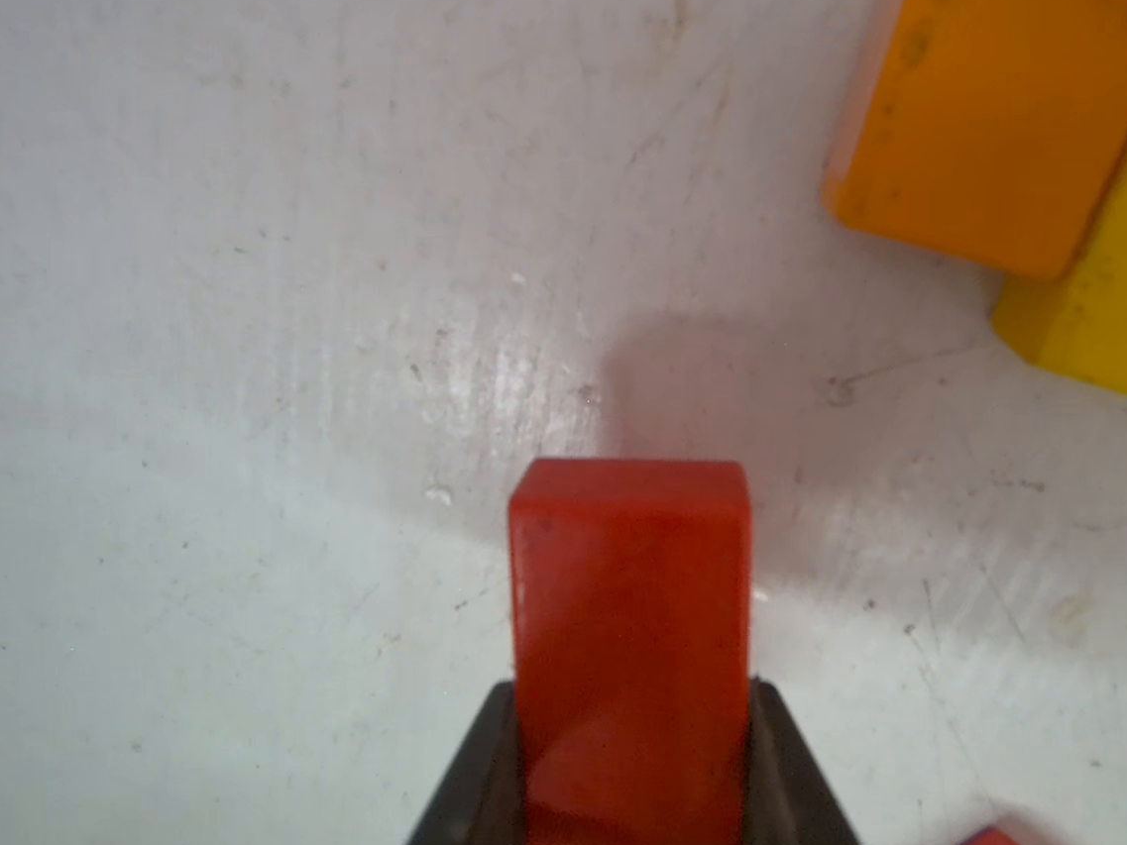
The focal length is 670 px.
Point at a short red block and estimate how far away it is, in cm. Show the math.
Position in the image: (605, 616)
Endpoints: (516, 697), (747, 697)
Span in the image = 747 - 516 = 231 px
True span ≈ 2.9 cm
Distance from the camera = focal length · true span / span in the image = 670 · 2.9 / 231 = 8.4 cm
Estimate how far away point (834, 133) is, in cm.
9.1
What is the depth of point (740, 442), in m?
0.106
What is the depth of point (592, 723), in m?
0.085
